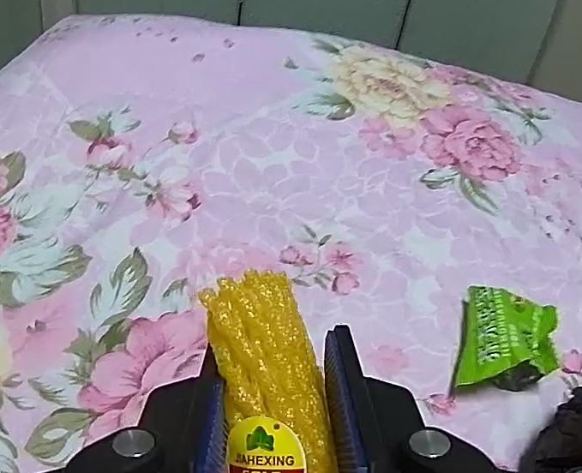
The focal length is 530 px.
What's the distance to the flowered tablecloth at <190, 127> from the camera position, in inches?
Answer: 12.7 in.
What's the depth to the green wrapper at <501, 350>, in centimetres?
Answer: 22.2 cm.
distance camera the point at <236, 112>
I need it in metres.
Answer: 0.338 m.
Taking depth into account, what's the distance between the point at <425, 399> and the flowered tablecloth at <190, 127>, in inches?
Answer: 8.3 in.
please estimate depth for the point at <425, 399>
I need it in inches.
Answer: 9.0 in.
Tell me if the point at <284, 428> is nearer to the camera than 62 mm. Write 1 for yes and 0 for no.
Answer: 0
